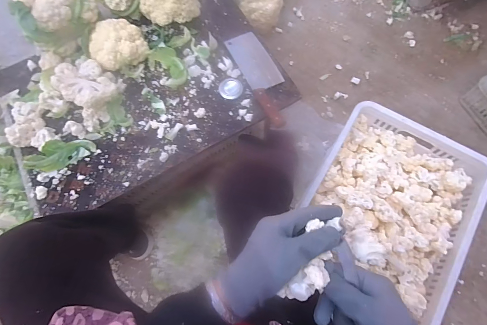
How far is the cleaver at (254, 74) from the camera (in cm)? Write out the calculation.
Opposite edges: (235, 37), (284, 125)
Actual size ≈ 26.8 cm
Size in the image = sqrt((284 - 235)^2 + (125 - 37)^2) = 101 px
Focal length ≈ 290 px
Distance = focal length * actual size / size in the image = 290 * 26.8 / 101 = 77.0 cm
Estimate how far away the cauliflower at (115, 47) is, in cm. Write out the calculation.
Opposite edges: (88, 47), (149, 47)
Actual size ≈ 16.0 cm
Size in the image = 149 - 88 = 61 px
Distance = focal length * actual size / size in the image = 290 * 16.0 / 61 = 76.1 cm
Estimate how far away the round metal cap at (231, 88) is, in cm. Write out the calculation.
Opposite edges: (218, 89), (243, 89)
Actual size ≈ 6.8 cm
Size in the image = 243 - 218 = 25 px
Distance = focal length * actual size / size in the image = 290 * 6.8 / 25 = 78.9 cm
